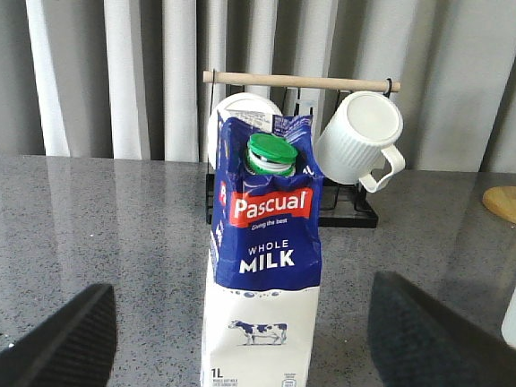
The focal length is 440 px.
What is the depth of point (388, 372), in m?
0.096
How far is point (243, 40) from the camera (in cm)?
68.1
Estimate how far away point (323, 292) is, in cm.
45.0
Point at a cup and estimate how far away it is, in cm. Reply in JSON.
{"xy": [363, 130], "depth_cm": 49.3}
